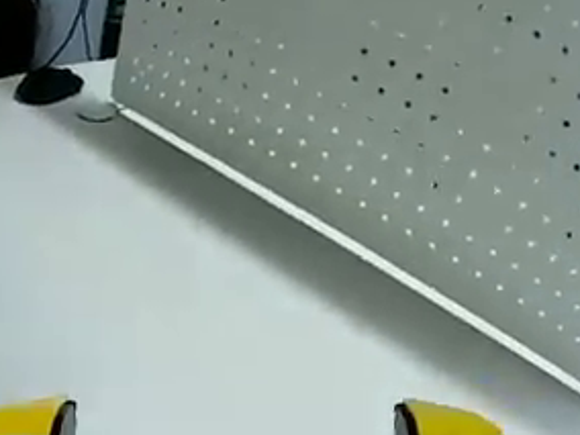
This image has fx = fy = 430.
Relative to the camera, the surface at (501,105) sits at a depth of 31.1cm.
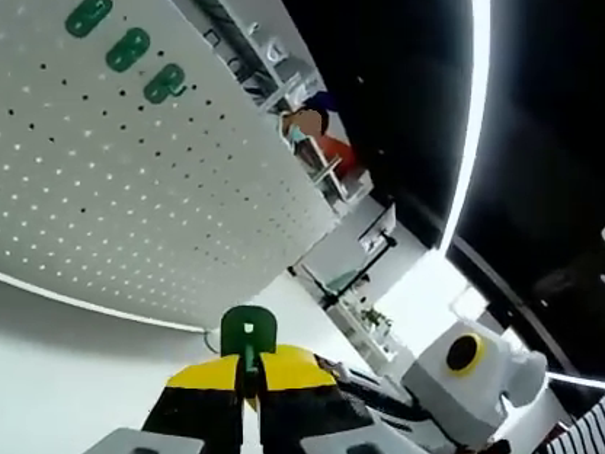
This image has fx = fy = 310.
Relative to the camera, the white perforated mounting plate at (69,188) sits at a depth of 24.6cm.
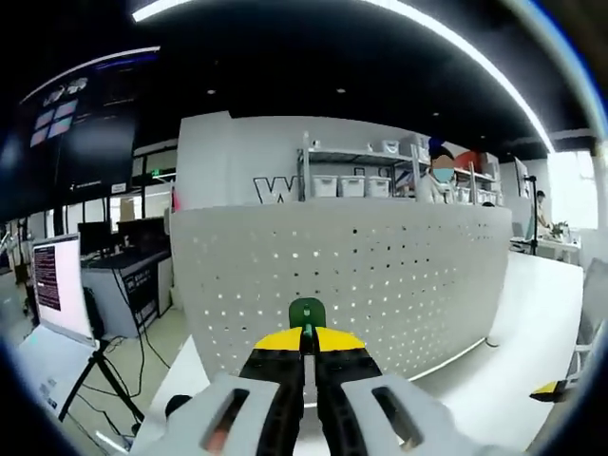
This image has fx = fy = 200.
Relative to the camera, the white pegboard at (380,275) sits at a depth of 26.6cm.
